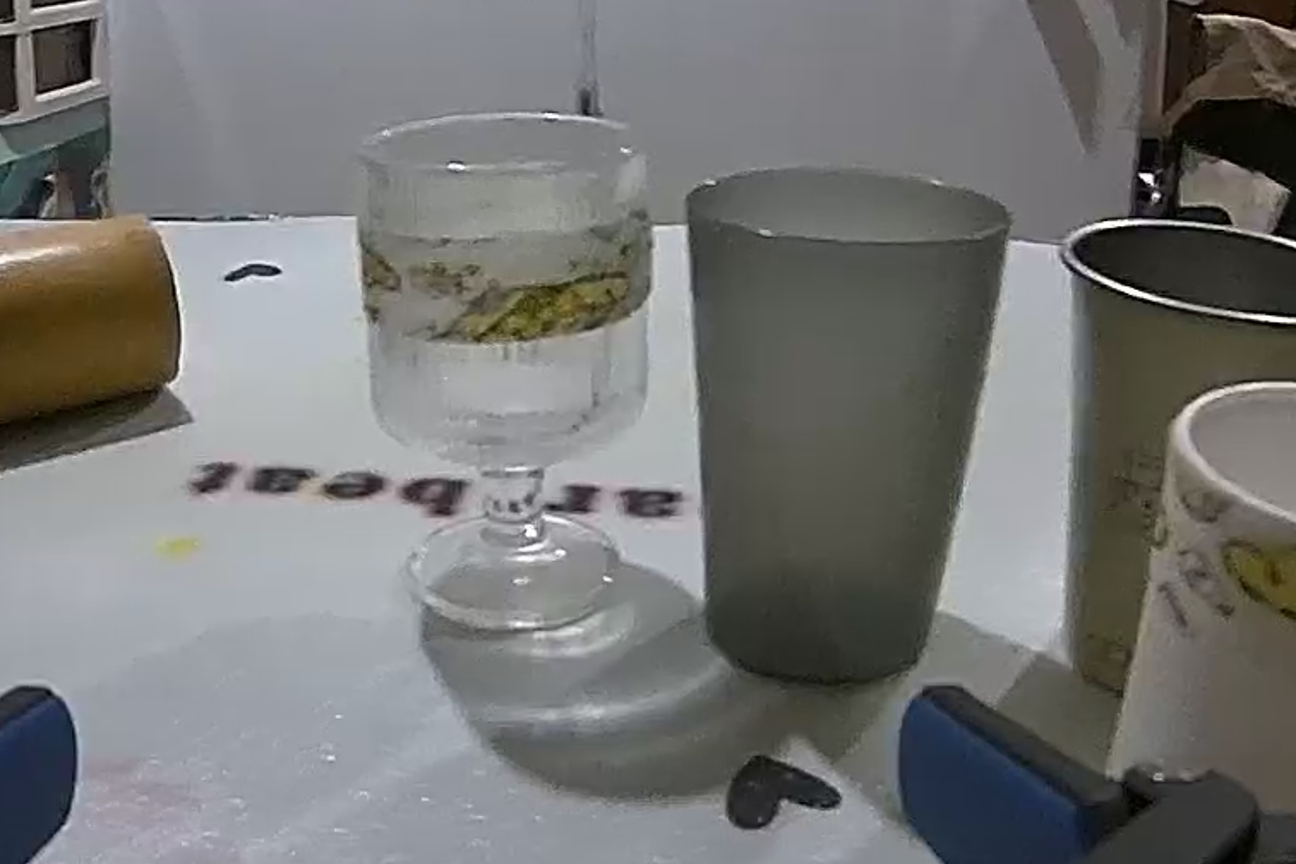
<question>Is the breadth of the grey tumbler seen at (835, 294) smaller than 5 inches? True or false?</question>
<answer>True</answer>
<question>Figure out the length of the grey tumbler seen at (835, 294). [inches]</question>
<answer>5.0</answer>
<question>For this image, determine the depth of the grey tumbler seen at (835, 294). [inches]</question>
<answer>10.2</answer>
